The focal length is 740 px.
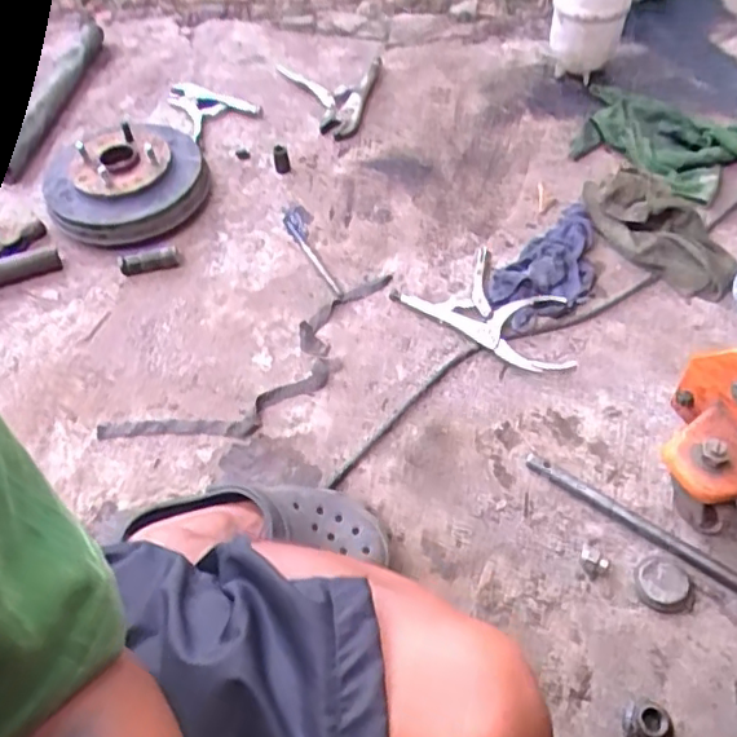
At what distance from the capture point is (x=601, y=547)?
0.740 metres

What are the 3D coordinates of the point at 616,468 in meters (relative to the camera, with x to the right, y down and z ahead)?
(0.268, 0.108, 0.797)

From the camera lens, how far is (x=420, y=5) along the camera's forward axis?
135.6cm

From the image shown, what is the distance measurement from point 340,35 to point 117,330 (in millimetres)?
727

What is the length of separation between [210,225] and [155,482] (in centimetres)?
40.7

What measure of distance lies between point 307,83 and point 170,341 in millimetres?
548

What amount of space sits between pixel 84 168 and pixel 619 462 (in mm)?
796

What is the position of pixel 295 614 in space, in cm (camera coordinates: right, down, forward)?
(-3.4, 11.6, 34.8)

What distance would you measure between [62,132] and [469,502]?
2.975 ft

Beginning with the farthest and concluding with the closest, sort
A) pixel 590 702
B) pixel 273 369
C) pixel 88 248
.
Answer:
pixel 88 248, pixel 273 369, pixel 590 702

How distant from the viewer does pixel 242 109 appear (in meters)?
1.197

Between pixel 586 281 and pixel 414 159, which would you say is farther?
pixel 414 159

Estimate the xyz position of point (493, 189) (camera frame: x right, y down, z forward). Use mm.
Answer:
(181, -260, 1069)

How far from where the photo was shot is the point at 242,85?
4.117 ft

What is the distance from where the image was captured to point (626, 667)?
2.216 feet

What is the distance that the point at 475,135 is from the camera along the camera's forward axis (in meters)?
1.119

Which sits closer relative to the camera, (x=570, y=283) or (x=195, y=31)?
(x=570, y=283)

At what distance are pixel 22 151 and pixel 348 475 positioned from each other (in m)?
0.755

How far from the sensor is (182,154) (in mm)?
1052

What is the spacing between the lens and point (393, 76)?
1.238m

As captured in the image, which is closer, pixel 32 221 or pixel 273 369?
pixel 273 369

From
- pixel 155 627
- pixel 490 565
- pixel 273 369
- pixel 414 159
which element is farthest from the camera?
pixel 414 159

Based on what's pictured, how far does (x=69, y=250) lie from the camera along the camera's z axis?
3.345ft
